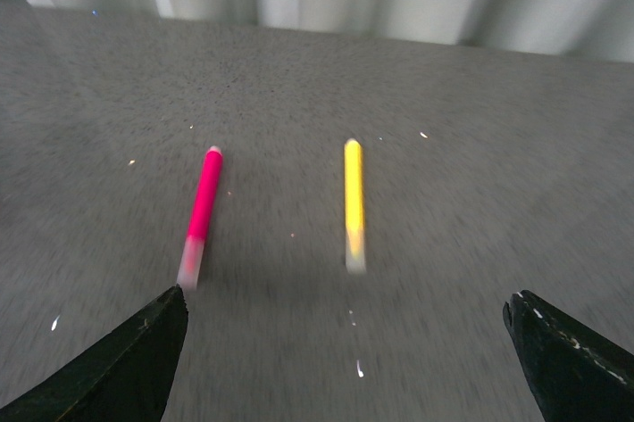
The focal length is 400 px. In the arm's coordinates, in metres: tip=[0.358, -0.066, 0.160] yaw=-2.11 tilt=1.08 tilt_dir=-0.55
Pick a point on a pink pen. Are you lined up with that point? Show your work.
Pink pen: pixel (212, 159)
Going straight down, the gripper lands at: (309, 408)
Error right in the picture ≈ -0.099 m
Error up in the picture ≈ 0.217 m
Picture right, in the arm's axes = (cos(yaw), sin(yaw)) = (cos(-2.11), sin(-2.11)) = (-0.513, -0.858)
Picture up, in the arm's axes = (-sin(yaw), cos(yaw)) = (0.858, -0.513)
Move = error right × picture right + error up × picture up = -0.099 × (-0.513, -0.858) + 0.217 × (0.858, -0.513) = (0.237, -0.026) m
Goal = tip + move = (0.358, -0.066) + (0.237, -0.026) = (0.595, -0.092) m
Length of the move = √(0.237² + (-0.026)²) = 0.238 m
Lined up (within 0.02 m)? 0.238 ≥ 0.02, so no
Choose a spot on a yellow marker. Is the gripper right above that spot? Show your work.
Yellow marker: pixel (354, 189)
Going straight down, the gripper lands at: (309, 408)
Error right in the picture ≈ 0.040 m
Error up in the picture ≈ 0.192 m
Picture right, in the arm's axes = (cos(yaw), sin(yaw)) = (cos(-2.11), sin(-2.11)) = (-0.513, -0.858)
Picture up, in the arm's axes = (-sin(yaw), cos(yaw)) = (0.858, -0.513)
Move = error right × picture right + error up × picture up = 0.040 × (-0.513, -0.858) + 0.192 × (0.858, -0.513) = (0.144, -0.133) m
Goal = tip + move = (0.358, -0.066) + (0.144, -0.133) = (0.502, -0.199) m
Length of the move = √(0.144² + (-0.133)²) = 0.196 m
Lined up (within 0.02 m)? 0.196 ≥ 0.02, so no
